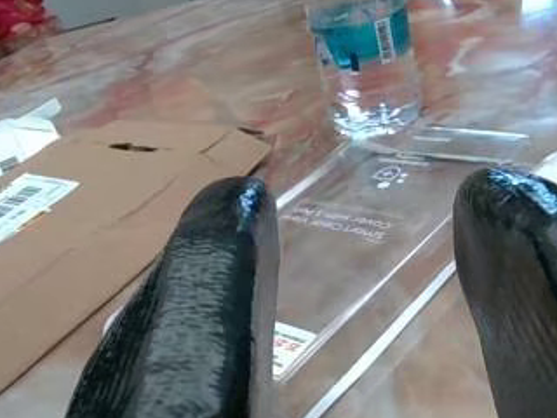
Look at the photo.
Q: Depth of the point at column 390, row 94 from the viewer? Report lengths in centimeters. Roughly is fine. Use a full sentence.
A: The camera's distance to the point at column 390, row 94 comes out to 37 centimeters.
Q: Depth of the point at column 493, row 321 from the viewer? Report lengths in centimeters. Roughly is fine. Use a full sentence.
A: The camera's distance to the point at column 493, row 321 comes out to 9 centimeters.
Q: Depth of the point at column 409, row 229 from the viewer? Report lengths in centimeters. Roughly is fine. Use a full sentence.
A: The camera's distance to the point at column 409, row 229 comes out to 29 centimeters.
Q: Depth of the point at column 169, row 171 from the viewer? Report lengths in centimeters. Roughly is fine. Use a full sentence.
A: The camera's distance to the point at column 169, row 171 comes out to 39 centimeters.
Q: Depth of the point at column 301, row 397 from the viewer? Report lengths in centimeters. Roughly is fine. Use a full sentence.
A: The camera's distance to the point at column 301, row 397 comes out to 22 centimeters.
Q: Depth of the point at column 498, row 32 from the viewer? Report lengths in centimeters. Roughly is fine. Use a full sentence.
A: The camera's distance to the point at column 498, row 32 comes out to 49 centimeters.
Q: Give me the direct distance from the point at column 301, row 397 to the point at column 498, row 32. Report lengths in centimeters. Roughly is fine. Use a full sentence.
A: As the crow flies, the point at column 301, row 397 to the point at column 498, row 32 is 36 centimeters.
Q: Is the point at column 129, row 82 in excess of 100 centimeters from the lens? True or false?
A: false
